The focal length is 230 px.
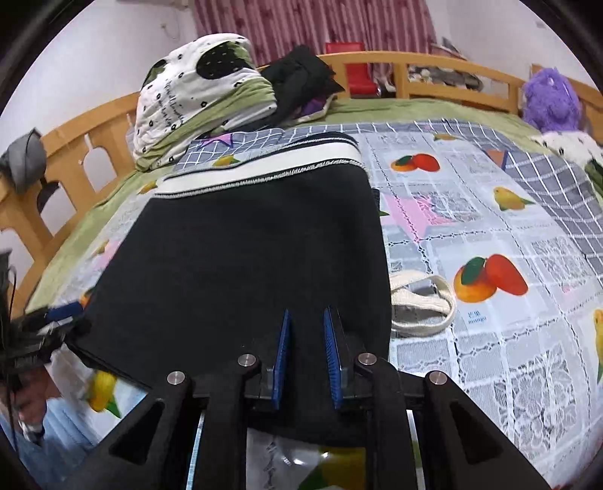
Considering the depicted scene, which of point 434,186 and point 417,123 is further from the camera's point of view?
point 417,123

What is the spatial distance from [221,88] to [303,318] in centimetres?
73.3

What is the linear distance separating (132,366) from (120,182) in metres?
0.92

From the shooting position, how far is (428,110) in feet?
2.12

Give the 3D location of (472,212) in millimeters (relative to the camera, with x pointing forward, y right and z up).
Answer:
(225, 200, 54)

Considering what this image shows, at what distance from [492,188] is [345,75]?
868 millimetres

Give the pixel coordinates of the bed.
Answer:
[509,234]

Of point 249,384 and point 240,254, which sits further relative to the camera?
point 240,254

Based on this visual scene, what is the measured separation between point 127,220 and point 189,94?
470 mm

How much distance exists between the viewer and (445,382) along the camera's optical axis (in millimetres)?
62

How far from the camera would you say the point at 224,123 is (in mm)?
602

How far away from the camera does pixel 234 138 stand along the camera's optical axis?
0.60 metres

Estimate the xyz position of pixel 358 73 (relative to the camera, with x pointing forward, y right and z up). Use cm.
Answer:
(153.9, 46.1, 161.4)

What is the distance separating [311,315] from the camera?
0.446 ft

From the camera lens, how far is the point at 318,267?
15.8 cm

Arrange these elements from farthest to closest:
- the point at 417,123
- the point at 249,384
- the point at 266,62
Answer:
the point at 266,62 > the point at 417,123 > the point at 249,384

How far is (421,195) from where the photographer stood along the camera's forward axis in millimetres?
266

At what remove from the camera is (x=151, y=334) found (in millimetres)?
148
